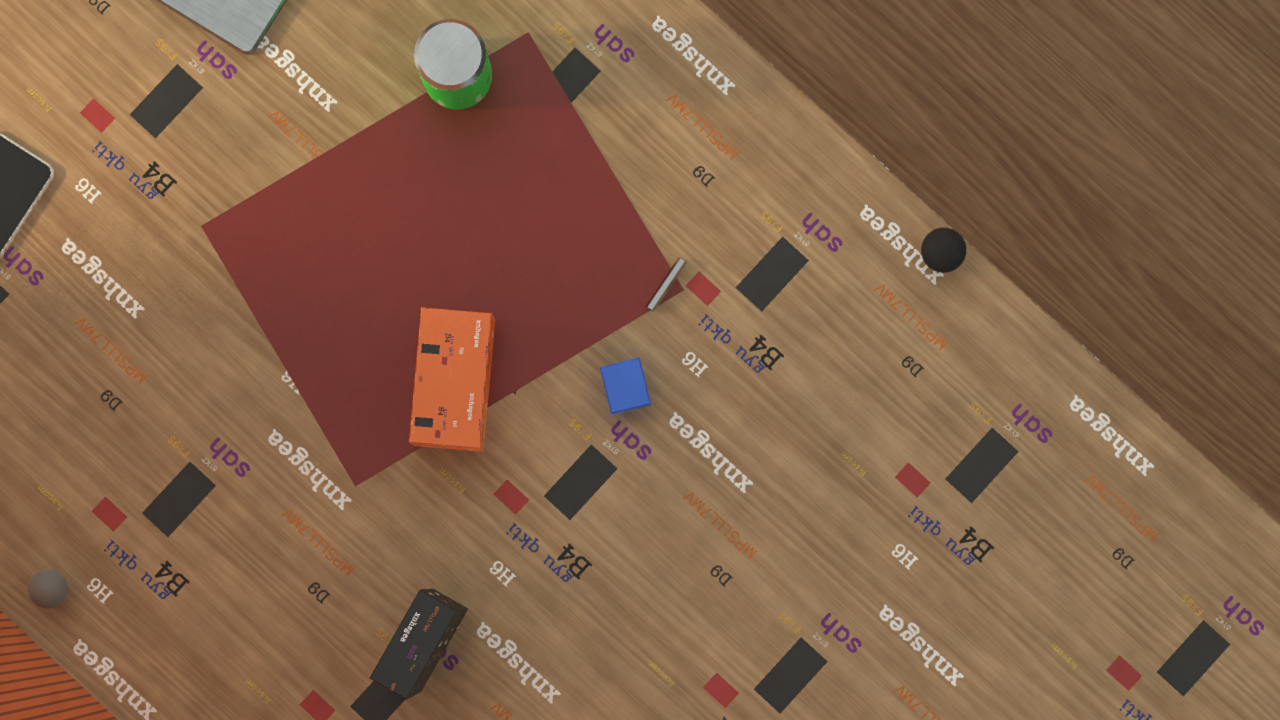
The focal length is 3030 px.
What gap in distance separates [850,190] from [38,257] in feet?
2.537

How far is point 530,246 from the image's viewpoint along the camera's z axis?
2878 mm

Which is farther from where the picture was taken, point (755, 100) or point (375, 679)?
point (755, 100)

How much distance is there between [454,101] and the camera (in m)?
2.835

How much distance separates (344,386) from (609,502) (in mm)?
274

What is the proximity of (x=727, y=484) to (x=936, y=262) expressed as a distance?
287 millimetres

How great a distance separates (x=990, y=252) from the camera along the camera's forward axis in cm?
358.5

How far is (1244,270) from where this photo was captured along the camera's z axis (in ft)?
11.758

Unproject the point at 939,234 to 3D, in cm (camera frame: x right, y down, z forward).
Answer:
(28.1, -11.8, 284.3)

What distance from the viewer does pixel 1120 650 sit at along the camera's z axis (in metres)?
2.853

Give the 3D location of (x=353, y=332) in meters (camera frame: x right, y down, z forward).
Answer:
(-0.271, -0.026, 2.872)

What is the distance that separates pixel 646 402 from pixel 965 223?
85.8 cm

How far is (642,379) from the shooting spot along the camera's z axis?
284.6 centimetres

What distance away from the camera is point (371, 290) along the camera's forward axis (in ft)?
9.433

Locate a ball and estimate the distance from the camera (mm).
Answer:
[48,588], 2819 mm

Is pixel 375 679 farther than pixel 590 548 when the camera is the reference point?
No

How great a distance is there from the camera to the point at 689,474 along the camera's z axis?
2864 millimetres
